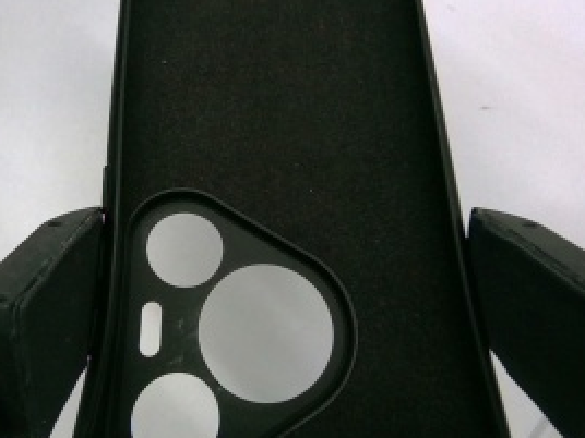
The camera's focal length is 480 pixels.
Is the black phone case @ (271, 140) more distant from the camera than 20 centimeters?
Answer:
No.
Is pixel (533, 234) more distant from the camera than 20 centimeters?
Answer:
No.
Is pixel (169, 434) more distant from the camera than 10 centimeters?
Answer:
Yes.
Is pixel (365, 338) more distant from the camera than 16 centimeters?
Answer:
No.
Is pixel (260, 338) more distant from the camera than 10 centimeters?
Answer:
Yes.
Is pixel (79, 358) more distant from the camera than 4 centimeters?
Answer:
Yes.
